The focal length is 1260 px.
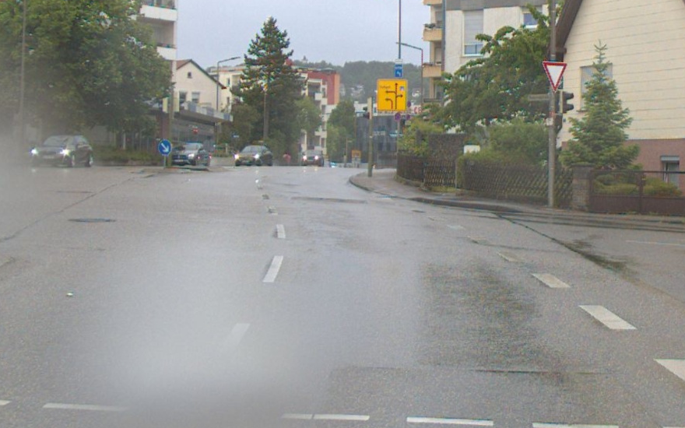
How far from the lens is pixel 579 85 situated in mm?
37655

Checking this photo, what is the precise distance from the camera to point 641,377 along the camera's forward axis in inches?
330

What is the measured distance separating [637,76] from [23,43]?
46.7 meters

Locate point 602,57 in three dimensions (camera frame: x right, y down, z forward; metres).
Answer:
(6.72, -3.84, 31.96)

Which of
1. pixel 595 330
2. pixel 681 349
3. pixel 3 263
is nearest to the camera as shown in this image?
pixel 681 349

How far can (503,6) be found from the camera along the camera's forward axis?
62.8 metres

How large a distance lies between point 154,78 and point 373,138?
28704 millimetres

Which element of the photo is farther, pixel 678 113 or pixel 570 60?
pixel 570 60

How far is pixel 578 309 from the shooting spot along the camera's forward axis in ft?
39.0

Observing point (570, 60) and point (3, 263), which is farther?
point (570, 60)

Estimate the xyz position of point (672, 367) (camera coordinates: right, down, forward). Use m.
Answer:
(2.34, 1.05, 8.81)

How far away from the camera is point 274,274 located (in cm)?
1447

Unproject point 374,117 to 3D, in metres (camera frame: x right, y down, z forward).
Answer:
(1.59, -4.60, 62.74)

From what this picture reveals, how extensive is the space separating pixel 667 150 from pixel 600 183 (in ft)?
12.6

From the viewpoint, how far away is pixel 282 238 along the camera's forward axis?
63.7ft

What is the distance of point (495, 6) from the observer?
63.1m

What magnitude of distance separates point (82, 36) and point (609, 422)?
224ft

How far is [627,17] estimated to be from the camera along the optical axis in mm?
35288

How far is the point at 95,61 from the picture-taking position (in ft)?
243

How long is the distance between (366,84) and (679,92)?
99.7ft

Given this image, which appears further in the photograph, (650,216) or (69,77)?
(69,77)

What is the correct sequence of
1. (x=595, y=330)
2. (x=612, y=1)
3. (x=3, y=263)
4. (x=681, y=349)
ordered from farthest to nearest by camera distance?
1. (x=612, y=1)
2. (x=3, y=263)
3. (x=595, y=330)
4. (x=681, y=349)

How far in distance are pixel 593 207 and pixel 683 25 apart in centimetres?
600
